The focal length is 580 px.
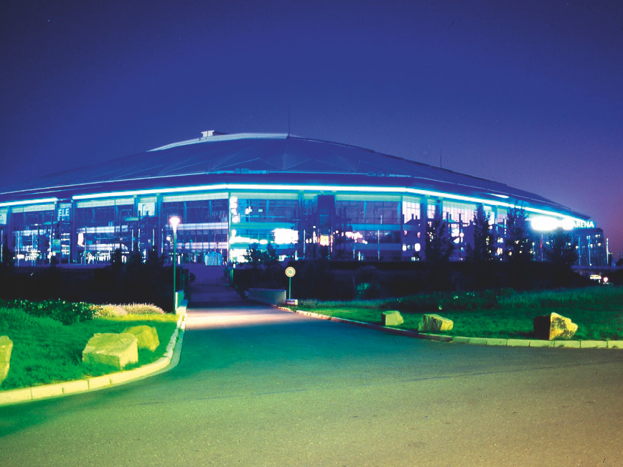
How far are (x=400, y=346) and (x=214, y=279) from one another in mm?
49396

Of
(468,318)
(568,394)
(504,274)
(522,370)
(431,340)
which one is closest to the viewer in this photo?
(568,394)

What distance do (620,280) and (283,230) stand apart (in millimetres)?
38981

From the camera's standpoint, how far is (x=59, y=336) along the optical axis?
13.2 meters

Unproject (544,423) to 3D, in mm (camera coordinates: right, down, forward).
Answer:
(2542, 2078, 6381)

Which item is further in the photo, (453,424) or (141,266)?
(141,266)

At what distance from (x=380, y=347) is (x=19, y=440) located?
28.5ft

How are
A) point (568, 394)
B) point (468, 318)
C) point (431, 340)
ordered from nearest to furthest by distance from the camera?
point (568, 394)
point (431, 340)
point (468, 318)

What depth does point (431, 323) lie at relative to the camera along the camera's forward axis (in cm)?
1546

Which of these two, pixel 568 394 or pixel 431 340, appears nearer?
pixel 568 394

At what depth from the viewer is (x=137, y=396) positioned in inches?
319

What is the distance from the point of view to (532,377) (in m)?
9.13

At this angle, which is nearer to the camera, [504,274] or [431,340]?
[431,340]

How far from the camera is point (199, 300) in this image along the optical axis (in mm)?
39384

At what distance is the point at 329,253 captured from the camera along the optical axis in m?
53.8

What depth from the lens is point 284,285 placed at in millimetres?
43117

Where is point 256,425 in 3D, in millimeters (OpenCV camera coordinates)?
(-608, 2126, 6361)

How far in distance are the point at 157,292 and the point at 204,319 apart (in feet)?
42.0

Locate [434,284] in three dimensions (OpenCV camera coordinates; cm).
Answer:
(838, 348, 3958)

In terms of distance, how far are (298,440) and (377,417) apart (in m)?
1.30

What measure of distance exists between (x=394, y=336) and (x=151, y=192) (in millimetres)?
67127

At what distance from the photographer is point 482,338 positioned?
44.9ft

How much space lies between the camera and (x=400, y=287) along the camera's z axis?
1642 inches
